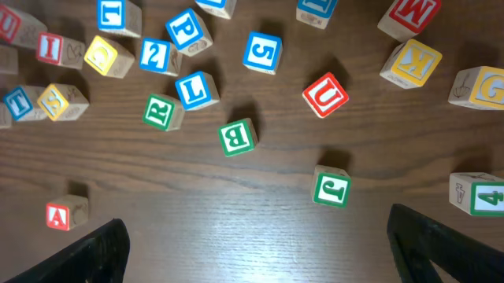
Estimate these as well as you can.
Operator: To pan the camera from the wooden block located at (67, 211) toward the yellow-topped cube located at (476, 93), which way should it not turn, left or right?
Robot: left
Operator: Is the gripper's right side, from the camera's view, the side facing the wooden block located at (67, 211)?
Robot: no
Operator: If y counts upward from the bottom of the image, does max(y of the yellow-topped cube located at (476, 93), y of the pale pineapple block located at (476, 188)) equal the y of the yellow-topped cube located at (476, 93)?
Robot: yes
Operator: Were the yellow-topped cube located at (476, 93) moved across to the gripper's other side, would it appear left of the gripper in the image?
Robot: yes
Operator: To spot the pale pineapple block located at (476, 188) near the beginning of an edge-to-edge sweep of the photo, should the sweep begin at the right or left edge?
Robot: right
